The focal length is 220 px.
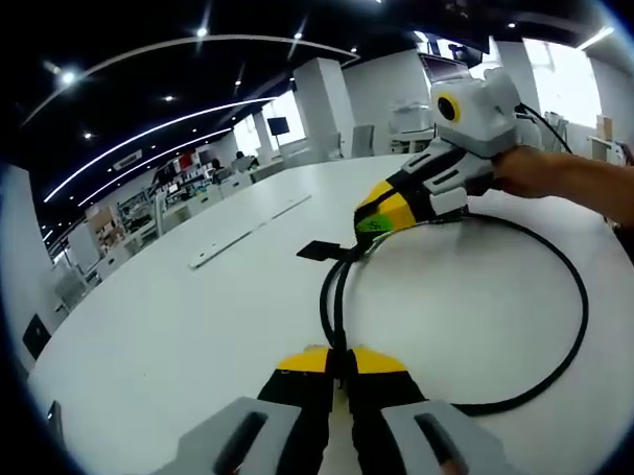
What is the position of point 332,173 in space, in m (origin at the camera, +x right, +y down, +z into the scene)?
(0.047, -0.201, 0.675)

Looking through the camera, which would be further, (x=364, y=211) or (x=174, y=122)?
(x=174, y=122)

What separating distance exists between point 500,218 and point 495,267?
0.302 ft

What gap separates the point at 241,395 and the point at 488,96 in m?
0.285

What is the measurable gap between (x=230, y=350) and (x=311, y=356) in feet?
0.324

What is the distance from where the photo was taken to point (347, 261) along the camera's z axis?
210 mm

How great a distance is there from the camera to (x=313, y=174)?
0.748 m

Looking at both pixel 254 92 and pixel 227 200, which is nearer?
pixel 227 200

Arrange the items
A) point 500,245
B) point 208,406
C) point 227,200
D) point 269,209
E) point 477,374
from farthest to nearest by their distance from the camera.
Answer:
point 227,200 → point 269,209 → point 500,245 → point 208,406 → point 477,374

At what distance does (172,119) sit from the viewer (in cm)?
365.3

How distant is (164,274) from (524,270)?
0.527 m

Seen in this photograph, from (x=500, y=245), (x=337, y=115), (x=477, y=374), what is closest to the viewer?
(x=477, y=374)

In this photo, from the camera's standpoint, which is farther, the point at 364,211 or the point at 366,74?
the point at 366,74

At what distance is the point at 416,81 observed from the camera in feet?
10.536

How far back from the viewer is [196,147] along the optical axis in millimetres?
5714

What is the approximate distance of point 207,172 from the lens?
4411 millimetres

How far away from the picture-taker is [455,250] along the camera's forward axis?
179 mm

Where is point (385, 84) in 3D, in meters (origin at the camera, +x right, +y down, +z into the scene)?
(1.343, -3.224, 3.620)

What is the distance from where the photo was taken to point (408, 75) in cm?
323.2

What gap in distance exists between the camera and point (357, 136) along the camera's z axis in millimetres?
2082

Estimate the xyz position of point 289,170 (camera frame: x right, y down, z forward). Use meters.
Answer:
(-0.141, -0.338, 1.080)

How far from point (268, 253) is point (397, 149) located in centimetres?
417.4

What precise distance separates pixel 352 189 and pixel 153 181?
6946 mm
